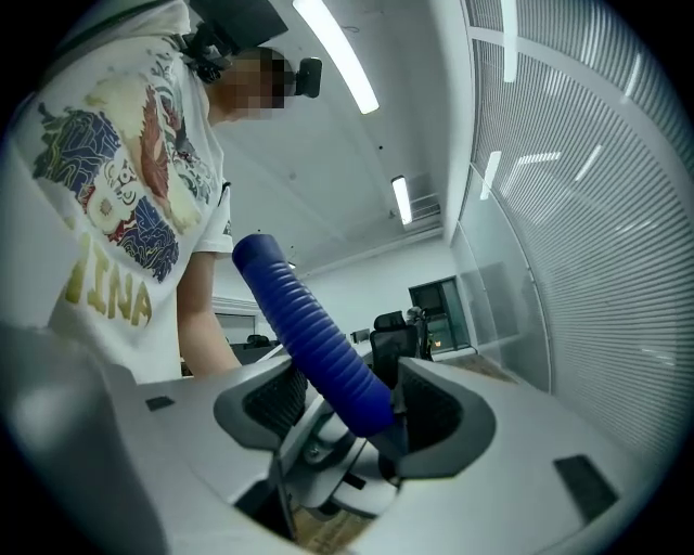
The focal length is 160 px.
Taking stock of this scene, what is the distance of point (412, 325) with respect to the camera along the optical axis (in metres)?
1.433

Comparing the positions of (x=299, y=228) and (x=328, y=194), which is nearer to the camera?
(x=328, y=194)

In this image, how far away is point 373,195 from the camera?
10.737 feet

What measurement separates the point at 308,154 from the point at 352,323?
12.833 ft

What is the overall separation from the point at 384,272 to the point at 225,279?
413.1 centimetres

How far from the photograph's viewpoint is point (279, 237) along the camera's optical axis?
398.7cm

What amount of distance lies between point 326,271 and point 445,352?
12.900 ft

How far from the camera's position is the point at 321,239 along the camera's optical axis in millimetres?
4404

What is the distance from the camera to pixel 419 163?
2.679m

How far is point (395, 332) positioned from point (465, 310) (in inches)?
117.83

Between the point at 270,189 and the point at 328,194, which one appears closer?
the point at 270,189

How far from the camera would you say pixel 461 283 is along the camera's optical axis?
3404 millimetres

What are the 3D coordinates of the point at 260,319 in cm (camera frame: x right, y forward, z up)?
(-277.1, 457.7, -126.2)

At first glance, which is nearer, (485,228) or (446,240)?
(485,228)

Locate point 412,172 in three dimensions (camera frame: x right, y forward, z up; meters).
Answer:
(1.257, 2.888, 2.155)

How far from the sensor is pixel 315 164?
7.792 ft

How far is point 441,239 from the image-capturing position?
381.6 centimetres

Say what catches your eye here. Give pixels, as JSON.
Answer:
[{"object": "ribbed blue grip", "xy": [313, 336]}]
